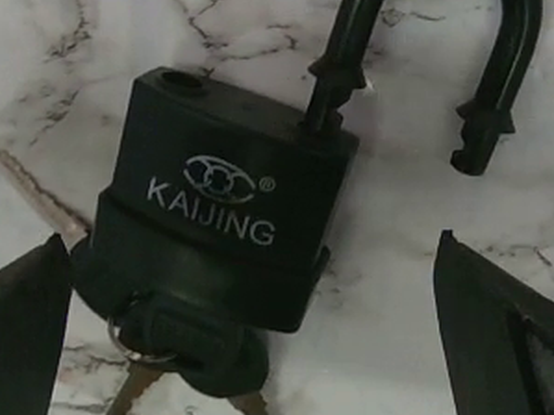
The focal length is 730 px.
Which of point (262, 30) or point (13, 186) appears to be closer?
point (262, 30)

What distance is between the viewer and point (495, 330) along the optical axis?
109mm

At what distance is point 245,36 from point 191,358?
8.6 cm

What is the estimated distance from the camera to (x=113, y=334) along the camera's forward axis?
0.202 metres

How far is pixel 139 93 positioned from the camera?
0.164 m

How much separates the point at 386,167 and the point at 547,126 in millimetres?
38

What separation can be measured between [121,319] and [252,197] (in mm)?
60

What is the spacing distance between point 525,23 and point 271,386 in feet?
0.415

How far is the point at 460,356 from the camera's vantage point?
0.431 ft

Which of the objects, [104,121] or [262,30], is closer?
[262,30]

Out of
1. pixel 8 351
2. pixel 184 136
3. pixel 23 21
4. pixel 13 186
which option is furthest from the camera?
pixel 13 186

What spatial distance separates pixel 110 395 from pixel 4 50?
11.5cm

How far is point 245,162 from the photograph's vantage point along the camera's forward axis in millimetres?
158

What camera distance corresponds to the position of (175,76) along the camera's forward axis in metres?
0.171

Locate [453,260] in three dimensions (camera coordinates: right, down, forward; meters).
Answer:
(0.033, 0.010, 0.137)

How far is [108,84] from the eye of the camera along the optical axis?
0.190 metres

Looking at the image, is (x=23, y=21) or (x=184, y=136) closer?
(x=184, y=136)

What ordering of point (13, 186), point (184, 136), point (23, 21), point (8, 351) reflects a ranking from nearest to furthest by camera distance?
point (8, 351), point (184, 136), point (23, 21), point (13, 186)

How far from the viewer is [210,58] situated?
178 mm

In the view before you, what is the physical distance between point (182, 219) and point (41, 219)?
68mm

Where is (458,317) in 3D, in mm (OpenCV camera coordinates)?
(33, 20, 132)

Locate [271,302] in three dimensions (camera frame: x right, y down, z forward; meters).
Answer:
(-0.001, 0.022, 0.171)

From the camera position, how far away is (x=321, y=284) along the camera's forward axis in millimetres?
198
